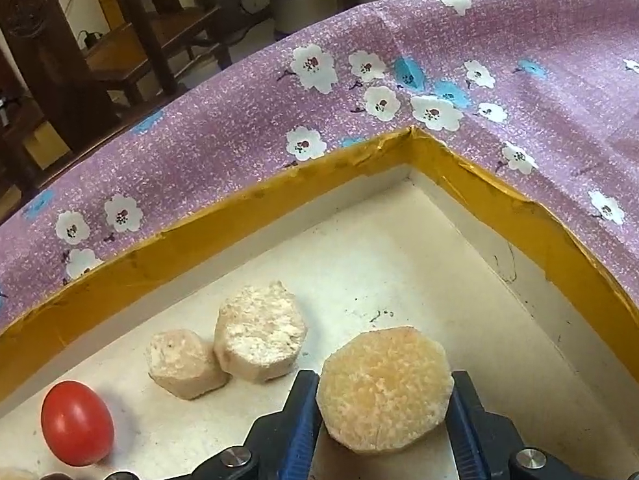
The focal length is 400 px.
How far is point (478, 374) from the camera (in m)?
0.133
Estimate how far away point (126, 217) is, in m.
0.161
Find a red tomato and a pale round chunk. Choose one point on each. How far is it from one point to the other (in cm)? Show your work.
Red tomato: pixel (76, 425), depth ≈ 10.1 cm
Pale round chunk: pixel (387, 386), depth ≈ 10.4 cm
Gap across the image ≈ 10.7 cm
Depth gap = 10.4 - 10.1 = 0.3 cm
Total distance = sqrt(gap across the image^2 + depth gap^2) = sqrt(10.7^2 + 0.3^2) = 10.7 cm
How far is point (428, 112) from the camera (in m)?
0.191
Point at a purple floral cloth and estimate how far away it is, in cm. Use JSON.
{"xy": [596, 95], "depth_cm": 21.1}
